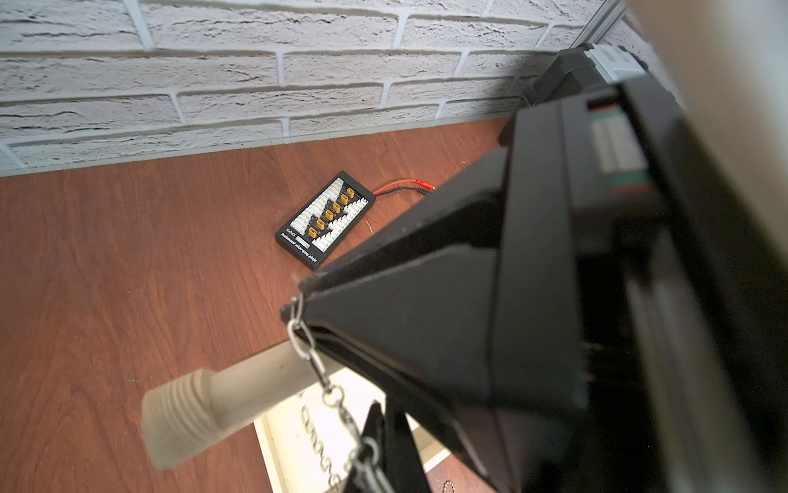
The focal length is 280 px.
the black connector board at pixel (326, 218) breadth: 7 centimeters
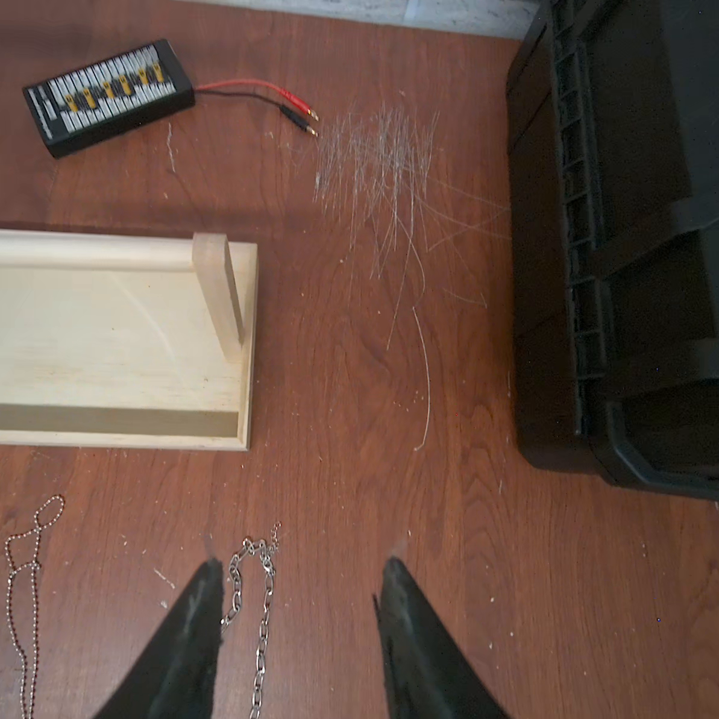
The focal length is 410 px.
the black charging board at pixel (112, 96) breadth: 7 centimeters
